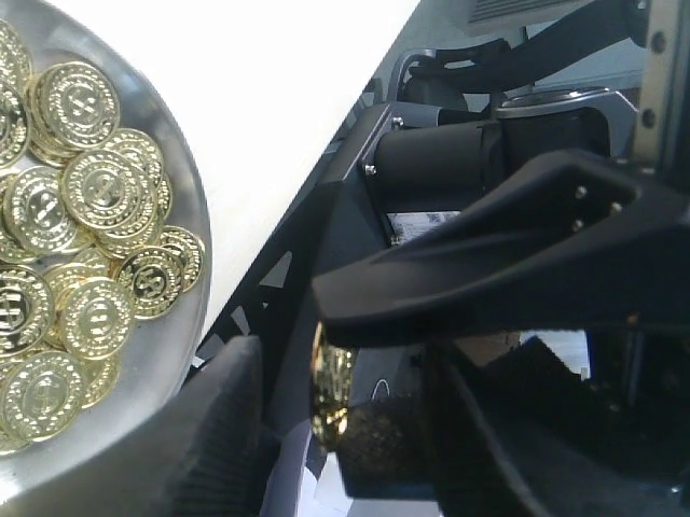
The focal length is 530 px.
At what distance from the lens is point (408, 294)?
0.360 feet

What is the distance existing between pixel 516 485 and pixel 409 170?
0.34 meters

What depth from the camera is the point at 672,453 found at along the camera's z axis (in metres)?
0.12

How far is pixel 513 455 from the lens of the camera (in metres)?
0.07

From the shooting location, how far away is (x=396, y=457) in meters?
0.13

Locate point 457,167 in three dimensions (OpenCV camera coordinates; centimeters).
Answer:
(8.2, -4.8, 38.0)

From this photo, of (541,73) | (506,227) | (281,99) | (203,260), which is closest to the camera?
(506,227)

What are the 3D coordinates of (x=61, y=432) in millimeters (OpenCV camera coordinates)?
(-113, 80, 216)

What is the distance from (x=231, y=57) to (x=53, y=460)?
0.738 feet

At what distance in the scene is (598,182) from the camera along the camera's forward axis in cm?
12.0

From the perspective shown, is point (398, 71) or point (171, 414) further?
point (398, 71)

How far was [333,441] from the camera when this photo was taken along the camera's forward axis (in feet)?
0.41

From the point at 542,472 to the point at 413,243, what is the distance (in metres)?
0.07

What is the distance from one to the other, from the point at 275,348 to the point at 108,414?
0.21m

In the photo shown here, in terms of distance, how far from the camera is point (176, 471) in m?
0.07

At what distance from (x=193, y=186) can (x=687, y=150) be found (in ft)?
0.70

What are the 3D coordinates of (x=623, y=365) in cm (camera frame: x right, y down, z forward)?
(7.4, 3.4, 14.1)

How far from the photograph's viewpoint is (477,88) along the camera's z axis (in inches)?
66.15

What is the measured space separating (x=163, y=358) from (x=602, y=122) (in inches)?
11.93

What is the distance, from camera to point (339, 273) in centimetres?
12.4

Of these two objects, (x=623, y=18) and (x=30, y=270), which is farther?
(x=623, y=18)

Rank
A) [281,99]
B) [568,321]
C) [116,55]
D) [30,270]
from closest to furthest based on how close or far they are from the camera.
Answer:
1. [568,321]
2. [30,270]
3. [116,55]
4. [281,99]

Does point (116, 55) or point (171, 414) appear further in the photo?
point (116, 55)
